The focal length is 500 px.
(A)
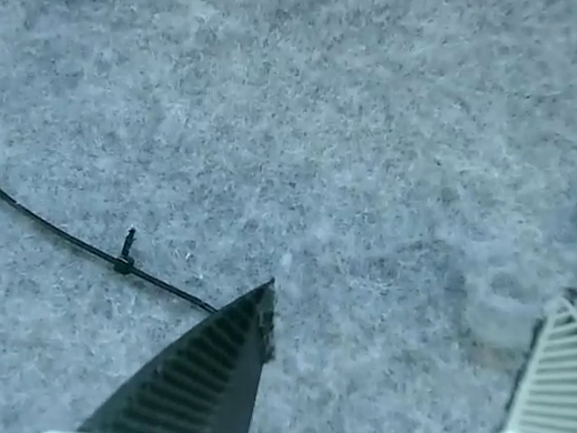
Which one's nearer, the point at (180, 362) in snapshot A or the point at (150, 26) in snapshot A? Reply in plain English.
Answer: Between the point at (150, 26) in snapshot A and the point at (180, 362) in snapshot A, the nearer to the camera turns out to be the point at (180, 362) in snapshot A.
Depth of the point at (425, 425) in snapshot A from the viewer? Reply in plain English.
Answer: The range from the camera to the point at (425, 425) in snapshot A is 13.6 cm.
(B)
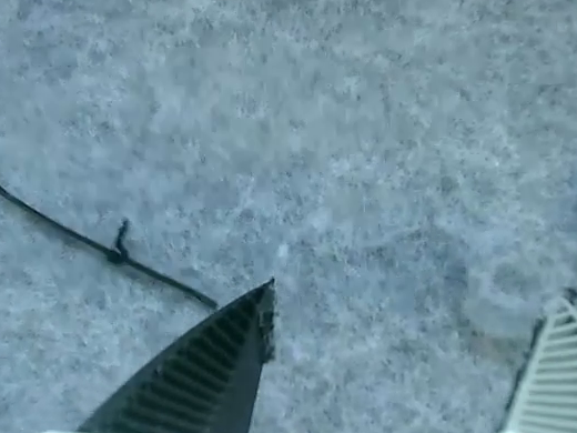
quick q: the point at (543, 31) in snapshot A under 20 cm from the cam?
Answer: Yep
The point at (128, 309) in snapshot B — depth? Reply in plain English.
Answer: Along the camera's viewing axis, the point at (128, 309) in snapshot B is 15.2 cm out.
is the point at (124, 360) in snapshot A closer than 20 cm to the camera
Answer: Yep
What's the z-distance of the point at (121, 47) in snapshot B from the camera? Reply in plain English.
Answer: The z-distance from the camera to the point at (121, 47) in snapshot B is 15.9 cm.
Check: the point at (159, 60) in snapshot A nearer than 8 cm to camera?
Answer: Nope
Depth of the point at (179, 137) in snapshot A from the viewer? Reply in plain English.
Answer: The point at (179, 137) in snapshot A appears at a camera distance of 15.6 cm.
